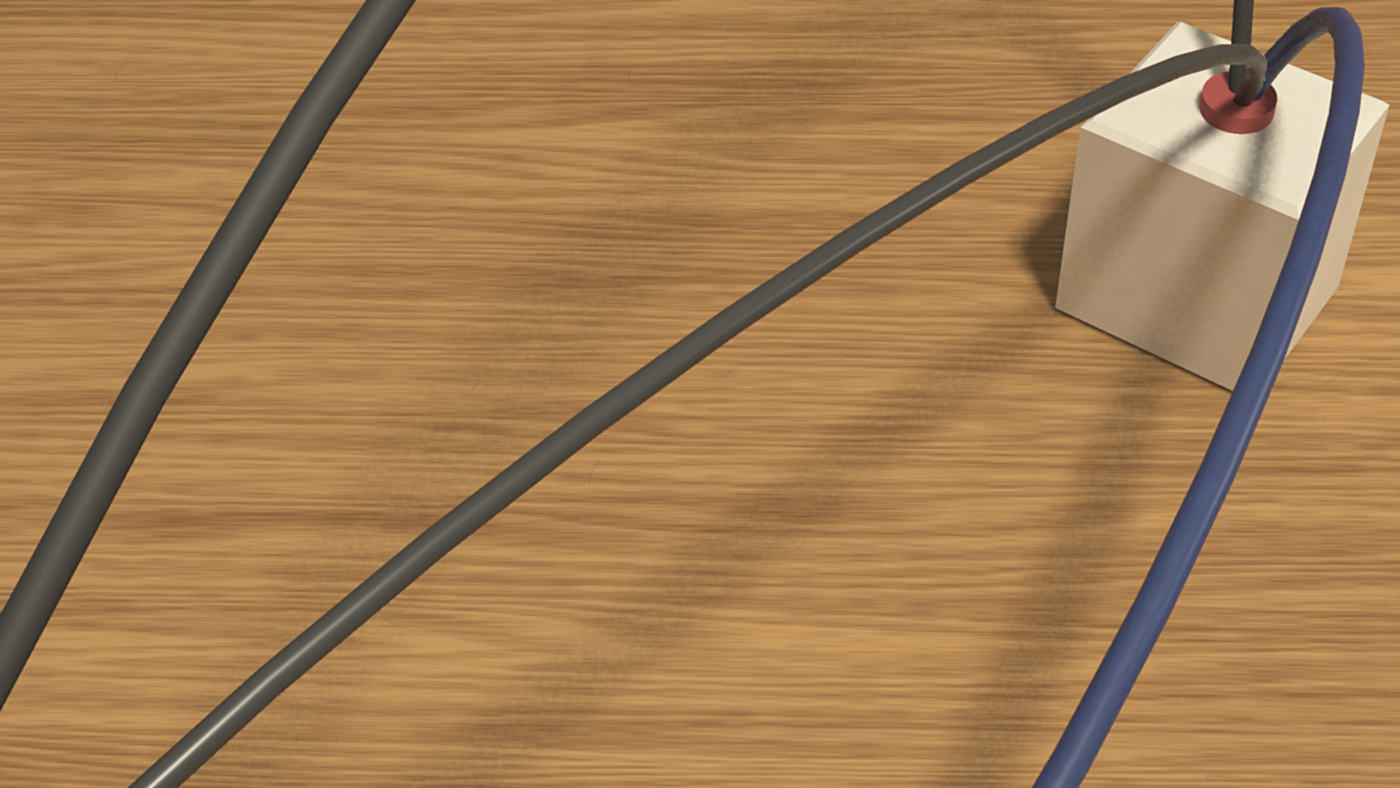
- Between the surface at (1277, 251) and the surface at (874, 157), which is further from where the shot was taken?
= surface at (874, 157)
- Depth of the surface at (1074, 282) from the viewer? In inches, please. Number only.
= 22.2
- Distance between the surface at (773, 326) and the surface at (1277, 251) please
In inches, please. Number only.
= 5.4
